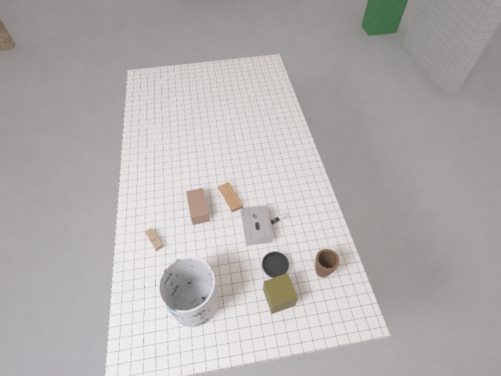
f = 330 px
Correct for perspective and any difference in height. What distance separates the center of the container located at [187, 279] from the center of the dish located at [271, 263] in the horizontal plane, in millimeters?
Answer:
~176 millimeters.
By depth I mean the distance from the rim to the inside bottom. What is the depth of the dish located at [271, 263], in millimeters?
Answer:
~11 millimeters.
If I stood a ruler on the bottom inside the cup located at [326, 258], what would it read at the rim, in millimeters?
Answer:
~52 millimeters.
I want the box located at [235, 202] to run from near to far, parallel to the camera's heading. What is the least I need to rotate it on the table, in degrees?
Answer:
~27°.
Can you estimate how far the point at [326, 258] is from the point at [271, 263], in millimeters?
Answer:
~113 millimeters.
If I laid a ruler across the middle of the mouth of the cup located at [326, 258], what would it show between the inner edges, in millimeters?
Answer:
~36 millimeters.
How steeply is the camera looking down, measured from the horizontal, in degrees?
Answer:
~54°.
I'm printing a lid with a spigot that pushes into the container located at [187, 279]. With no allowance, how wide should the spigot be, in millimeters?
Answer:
~91 millimeters.
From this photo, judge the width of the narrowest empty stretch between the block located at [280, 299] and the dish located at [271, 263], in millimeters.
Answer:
~10 millimeters.
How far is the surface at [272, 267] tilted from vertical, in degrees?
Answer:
~90°.
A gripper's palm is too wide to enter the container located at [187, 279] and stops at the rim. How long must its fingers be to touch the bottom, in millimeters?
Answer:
~103 millimeters.
